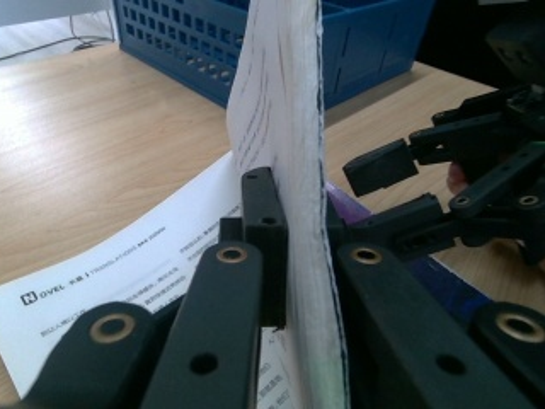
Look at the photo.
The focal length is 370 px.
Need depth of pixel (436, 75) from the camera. 45.3 cm
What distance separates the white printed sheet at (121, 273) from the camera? 19.5 cm
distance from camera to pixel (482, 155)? 20.1 cm
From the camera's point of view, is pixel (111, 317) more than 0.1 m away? nope
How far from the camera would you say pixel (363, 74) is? 38.0 cm
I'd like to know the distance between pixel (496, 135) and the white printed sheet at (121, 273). 20.5 cm
